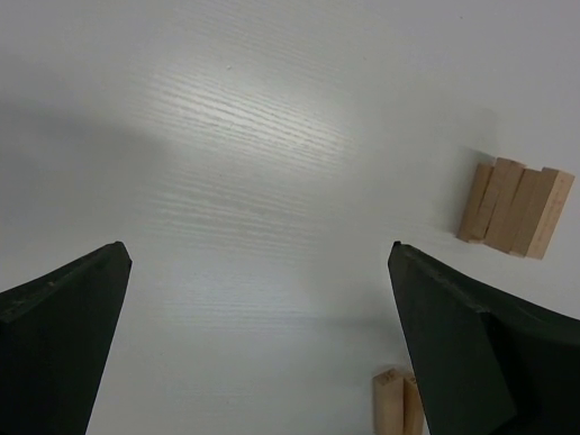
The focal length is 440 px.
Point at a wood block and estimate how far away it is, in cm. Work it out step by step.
Pixel: (482, 172)
Endpoints: (465, 239), (485, 164)
Apparent size = sqrt((485 - 465)^2 + (239 - 164)^2) = 78 px
Physical size ≈ 7.2 cm
Depth = focal length * physical size / apparent size = 440 * 7.2 / 78 = 40.6 cm
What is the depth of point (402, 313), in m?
0.135
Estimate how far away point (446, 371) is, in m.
0.101
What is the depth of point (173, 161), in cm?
28.5
